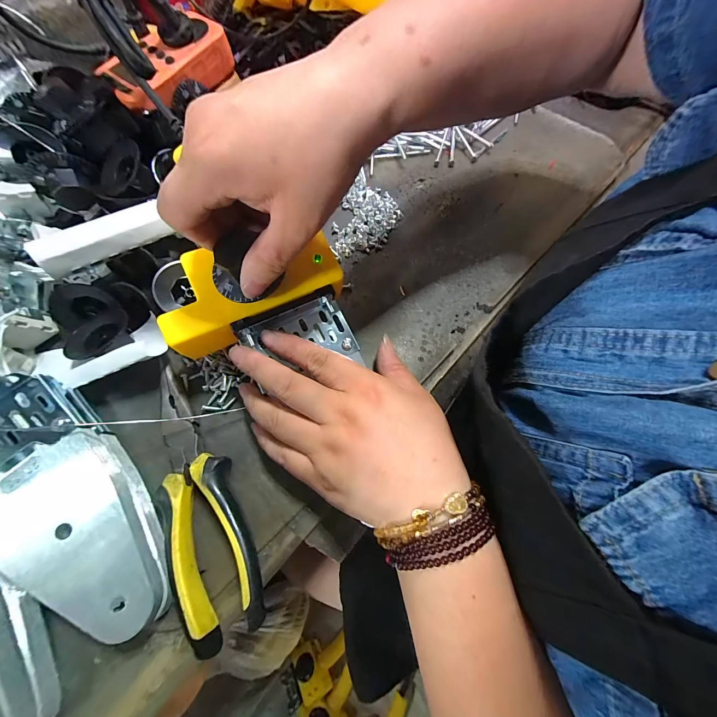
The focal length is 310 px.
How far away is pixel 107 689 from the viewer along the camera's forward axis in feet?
0.592

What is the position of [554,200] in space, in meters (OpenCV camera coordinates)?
(0.200, -0.160, 0.312)

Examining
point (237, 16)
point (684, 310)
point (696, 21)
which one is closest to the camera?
point (684, 310)

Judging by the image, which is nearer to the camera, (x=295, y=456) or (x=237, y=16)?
(x=295, y=456)

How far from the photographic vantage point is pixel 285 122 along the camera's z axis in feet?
0.438

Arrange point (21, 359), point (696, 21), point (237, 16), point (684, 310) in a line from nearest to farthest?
point (684, 310)
point (696, 21)
point (21, 359)
point (237, 16)

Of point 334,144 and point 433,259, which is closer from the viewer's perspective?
point 334,144

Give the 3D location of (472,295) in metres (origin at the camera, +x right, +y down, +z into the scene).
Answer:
(0.101, -0.055, 0.270)

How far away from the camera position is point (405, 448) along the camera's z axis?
175 mm

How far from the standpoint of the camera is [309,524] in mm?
207

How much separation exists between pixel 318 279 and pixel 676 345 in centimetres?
19.5

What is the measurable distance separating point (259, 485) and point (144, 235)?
21.4 cm

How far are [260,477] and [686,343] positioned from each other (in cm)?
24.6

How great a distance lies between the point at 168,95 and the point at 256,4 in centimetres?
25.4

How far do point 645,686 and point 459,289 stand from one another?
0.243 m

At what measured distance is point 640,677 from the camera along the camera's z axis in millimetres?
110

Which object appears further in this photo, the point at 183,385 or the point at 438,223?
the point at 438,223

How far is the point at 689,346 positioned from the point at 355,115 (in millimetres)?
179

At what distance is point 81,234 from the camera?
0.224m

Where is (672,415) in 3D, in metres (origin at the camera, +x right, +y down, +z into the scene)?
(0.122, 0.022, 0.119)

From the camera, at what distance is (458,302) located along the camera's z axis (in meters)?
0.268

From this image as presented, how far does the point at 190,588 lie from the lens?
0.587 feet

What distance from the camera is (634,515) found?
112mm
